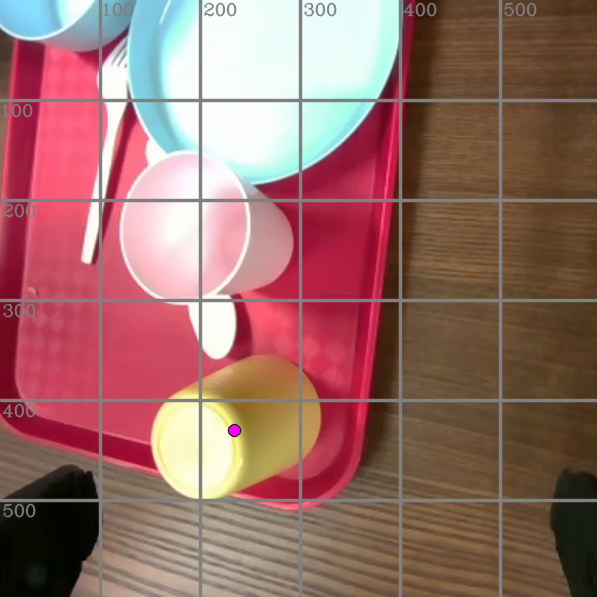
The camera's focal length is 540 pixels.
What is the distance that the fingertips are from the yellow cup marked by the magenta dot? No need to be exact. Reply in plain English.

The yellow cup marked by the magenta dot sits 0.17 meters from the gripper's fingertips.

